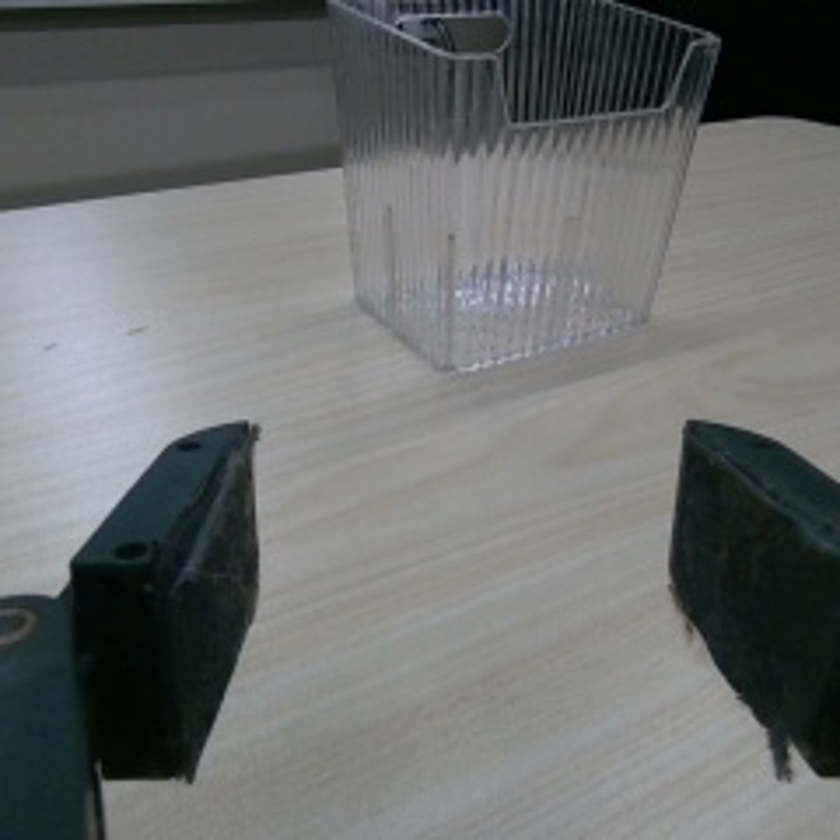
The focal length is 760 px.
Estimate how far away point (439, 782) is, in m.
0.141
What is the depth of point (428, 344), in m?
0.276
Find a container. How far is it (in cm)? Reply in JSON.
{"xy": [502, 201], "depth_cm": 24.0}
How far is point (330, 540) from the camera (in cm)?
19.7
